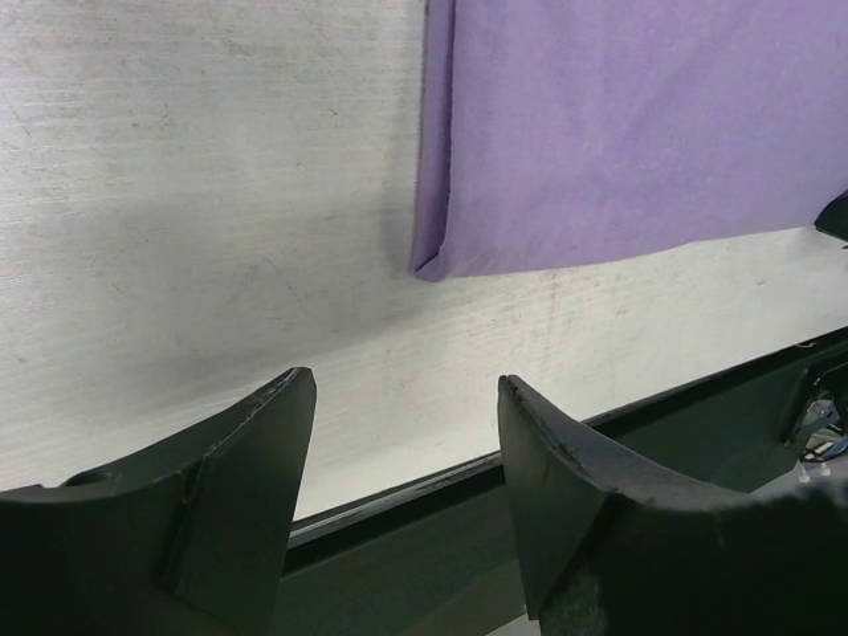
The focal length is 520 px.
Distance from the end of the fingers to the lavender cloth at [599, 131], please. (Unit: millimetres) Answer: 107
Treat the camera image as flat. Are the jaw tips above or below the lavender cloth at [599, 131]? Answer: below
